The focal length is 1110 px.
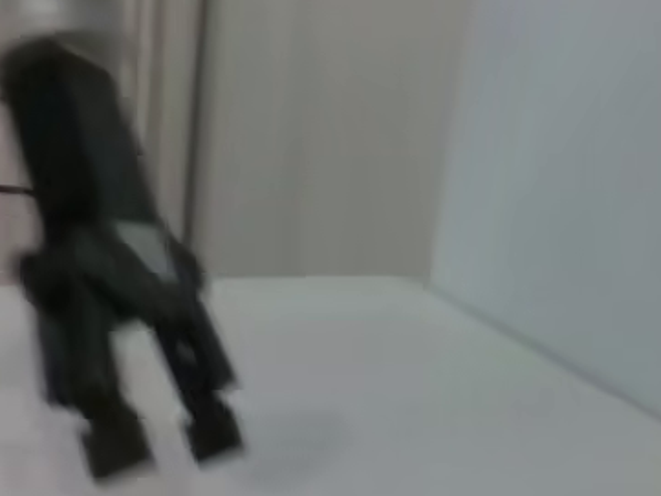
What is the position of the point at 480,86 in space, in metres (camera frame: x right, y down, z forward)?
(0.114, -0.123, 0.843)

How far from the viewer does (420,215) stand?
1152mm

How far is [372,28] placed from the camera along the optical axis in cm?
125.5

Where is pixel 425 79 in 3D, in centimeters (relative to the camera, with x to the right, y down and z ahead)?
(9.8, -17.4, 114.4)

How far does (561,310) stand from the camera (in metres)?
0.75

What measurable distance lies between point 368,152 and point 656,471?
2.413 feet

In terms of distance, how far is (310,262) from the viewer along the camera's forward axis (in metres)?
1.42

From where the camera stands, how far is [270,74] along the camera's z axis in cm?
153.8

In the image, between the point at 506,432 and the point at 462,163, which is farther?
the point at 462,163

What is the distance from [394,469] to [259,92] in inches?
43.29

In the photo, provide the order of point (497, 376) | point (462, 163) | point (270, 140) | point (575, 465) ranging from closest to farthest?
1. point (575, 465)
2. point (497, 376)
3. point (462, 163)
4. point (270, 140)

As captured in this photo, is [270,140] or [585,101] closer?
[585,101]

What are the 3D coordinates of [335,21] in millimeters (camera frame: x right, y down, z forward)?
(7, -275, 1342)

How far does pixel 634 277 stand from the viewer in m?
0.69

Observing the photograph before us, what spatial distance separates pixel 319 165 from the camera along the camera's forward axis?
1.39 m

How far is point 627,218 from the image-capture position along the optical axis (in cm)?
69.3

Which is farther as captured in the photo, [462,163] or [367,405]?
[462,163]

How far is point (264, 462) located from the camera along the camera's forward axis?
53.9 cm

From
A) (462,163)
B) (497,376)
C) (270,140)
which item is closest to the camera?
(497,376)

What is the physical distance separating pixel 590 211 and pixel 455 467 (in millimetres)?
243

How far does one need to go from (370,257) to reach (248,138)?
43.5 centimetres

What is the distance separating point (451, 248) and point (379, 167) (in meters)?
0.37
